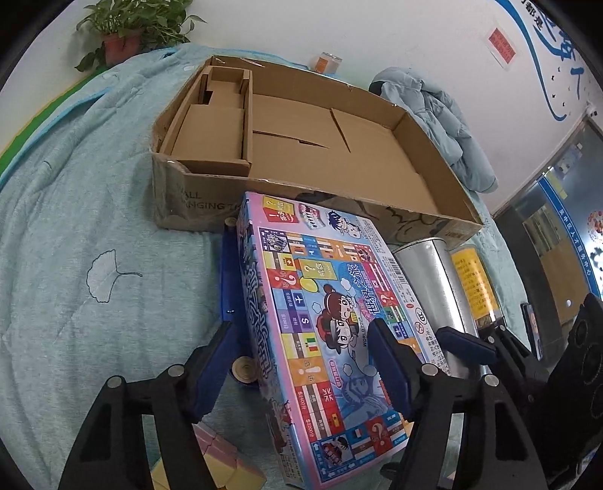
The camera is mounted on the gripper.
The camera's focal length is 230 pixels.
Input: Give an estimate of the distance between the point at (264, 221) and the point at (207, 299). [mm]
Output: roughly 83 millimetres
Input: distance camera the point at (450, 314)
[mm]
Output: roughly 164 millimetres
Input: Along the viewing direction, how far away is the point at (227, 429)? [mm]
Output: roughly 126 millimetres
